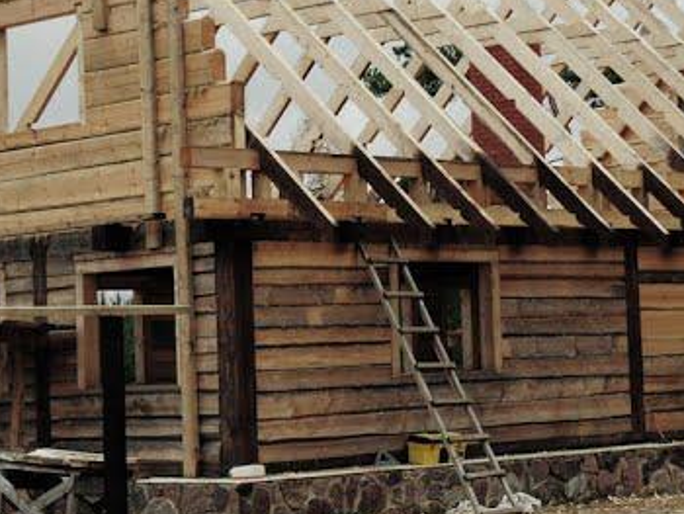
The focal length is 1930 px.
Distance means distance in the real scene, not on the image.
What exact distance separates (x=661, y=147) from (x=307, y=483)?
6871mm

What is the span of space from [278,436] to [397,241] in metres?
2.41

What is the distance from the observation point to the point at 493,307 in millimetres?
19754

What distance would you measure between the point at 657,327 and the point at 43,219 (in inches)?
274

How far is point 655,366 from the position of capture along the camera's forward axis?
70.5 ft

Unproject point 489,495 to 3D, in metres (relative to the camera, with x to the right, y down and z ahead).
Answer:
(1.44, 2.32, 18.91)

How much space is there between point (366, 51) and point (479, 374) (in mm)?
3469

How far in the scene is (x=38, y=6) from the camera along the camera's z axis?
19.2 meters

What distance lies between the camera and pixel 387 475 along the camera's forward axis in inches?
712

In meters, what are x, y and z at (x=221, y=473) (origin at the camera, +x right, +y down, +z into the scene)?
(-1.08, 1.94, 17.42)

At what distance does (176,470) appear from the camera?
58.4 ft

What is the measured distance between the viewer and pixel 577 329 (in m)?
20.7

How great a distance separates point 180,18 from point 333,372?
3.62 metres

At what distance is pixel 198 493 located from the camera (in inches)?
680

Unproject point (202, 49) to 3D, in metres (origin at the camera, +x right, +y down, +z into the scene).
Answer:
(-1.28, -1.89, 17.62)

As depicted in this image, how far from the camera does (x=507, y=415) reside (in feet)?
64.9

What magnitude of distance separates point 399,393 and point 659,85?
34.8 feet

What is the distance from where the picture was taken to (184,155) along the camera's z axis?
17.6 m
